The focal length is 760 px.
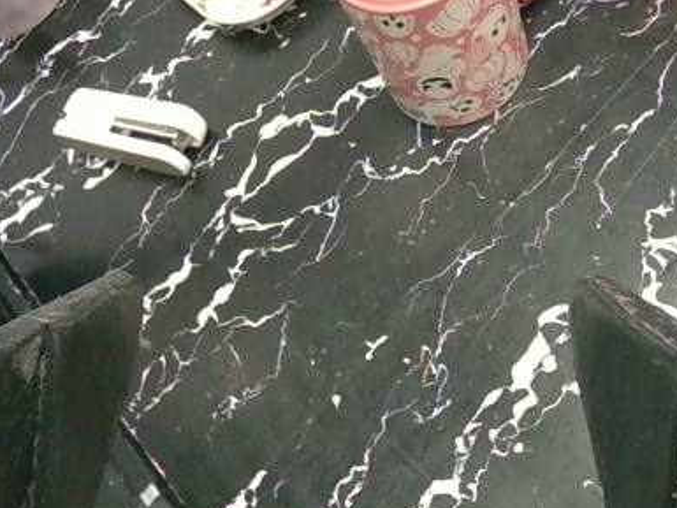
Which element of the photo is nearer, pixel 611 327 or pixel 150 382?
pixel 611 327

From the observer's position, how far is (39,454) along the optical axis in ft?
0.366

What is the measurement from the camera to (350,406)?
407 millimetres

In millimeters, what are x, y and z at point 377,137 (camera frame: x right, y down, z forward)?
(24, -70, 456)

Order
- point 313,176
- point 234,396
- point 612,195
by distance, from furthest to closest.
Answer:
1. point 313,176
2. point 234,396
3. point 612,195

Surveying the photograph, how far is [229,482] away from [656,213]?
0.868ft

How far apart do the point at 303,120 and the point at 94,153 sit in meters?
0.150

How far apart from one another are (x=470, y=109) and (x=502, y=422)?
6.72 inches

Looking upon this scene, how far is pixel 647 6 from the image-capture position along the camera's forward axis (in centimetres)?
42.0

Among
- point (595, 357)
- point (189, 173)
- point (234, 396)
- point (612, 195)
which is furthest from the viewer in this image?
point (189, 173)

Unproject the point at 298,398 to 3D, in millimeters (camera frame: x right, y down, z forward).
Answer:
(-21, 77, 419)

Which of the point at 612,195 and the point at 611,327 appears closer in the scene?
the point at 611,327

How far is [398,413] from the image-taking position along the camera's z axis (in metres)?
0.396

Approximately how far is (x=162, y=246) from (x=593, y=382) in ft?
1.268

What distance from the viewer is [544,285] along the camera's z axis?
1.279 feet

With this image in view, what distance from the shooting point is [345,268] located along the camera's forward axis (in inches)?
17.12

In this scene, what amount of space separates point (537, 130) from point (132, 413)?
281 millimetres

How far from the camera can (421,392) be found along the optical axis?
0.395 metres

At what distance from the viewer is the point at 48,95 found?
56.9cm

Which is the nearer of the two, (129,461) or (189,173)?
(129,461)

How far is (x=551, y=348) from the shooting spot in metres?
0.379

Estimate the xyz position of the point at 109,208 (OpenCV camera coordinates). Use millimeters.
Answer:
(-149, -31, 511)

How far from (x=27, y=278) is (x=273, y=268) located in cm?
17.8
